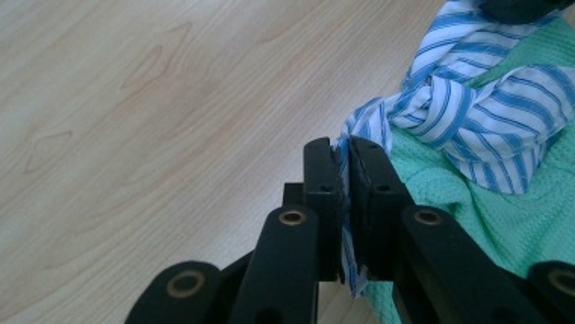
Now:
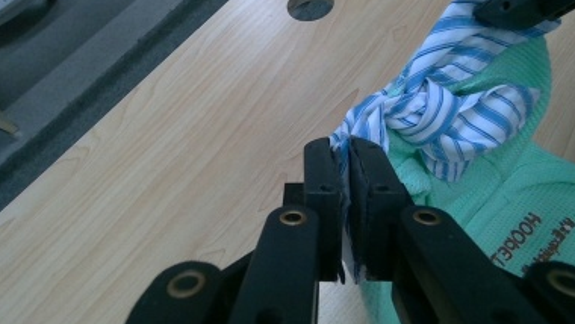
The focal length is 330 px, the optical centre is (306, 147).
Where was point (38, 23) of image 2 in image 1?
out of view
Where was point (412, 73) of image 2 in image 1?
moved
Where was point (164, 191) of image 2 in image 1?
out of view
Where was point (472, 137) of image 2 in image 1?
moved
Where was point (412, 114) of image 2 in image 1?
moved
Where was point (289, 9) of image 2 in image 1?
out of view
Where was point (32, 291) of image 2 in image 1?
out of view
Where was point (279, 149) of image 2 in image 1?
[155, 20]
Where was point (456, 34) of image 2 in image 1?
moved
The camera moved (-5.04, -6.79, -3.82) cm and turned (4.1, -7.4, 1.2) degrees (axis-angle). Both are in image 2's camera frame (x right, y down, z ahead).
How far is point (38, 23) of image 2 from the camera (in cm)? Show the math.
Same point in image 1: out of view, so can't triangulate
Estimated depth ≈ 130.0 cm
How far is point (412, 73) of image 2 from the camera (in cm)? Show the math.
Same point in image 1: it moved, so can't triangulate
Estimated depth ≈ 10.6 cm
